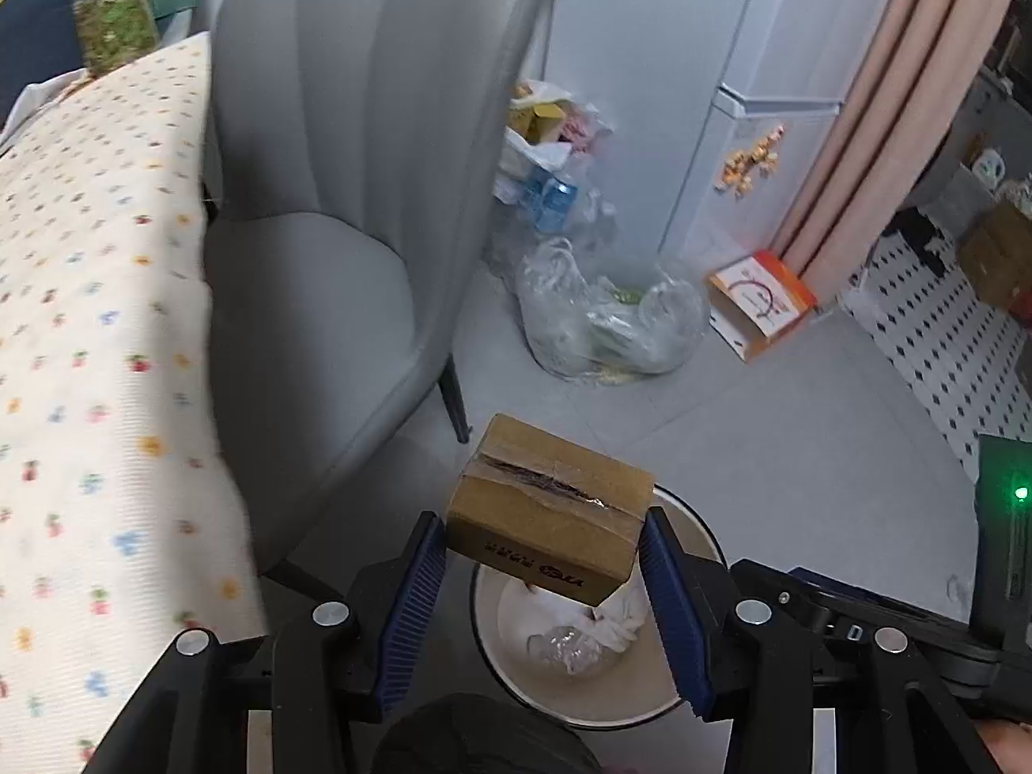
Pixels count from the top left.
**How wide do my fingers need to spread to hold the small brown cardboard box at column 541, row 507?
A) 4 cm
B) 8 cm**
A

**The round beige trash bin at column 629, row 693 to the small brown cardboard box at column 541, row 507, how far?
A) 44 cm
B) 78 cm**
A

**distance camera the white fridge
A) 33 cm
B) 57 cm**
B

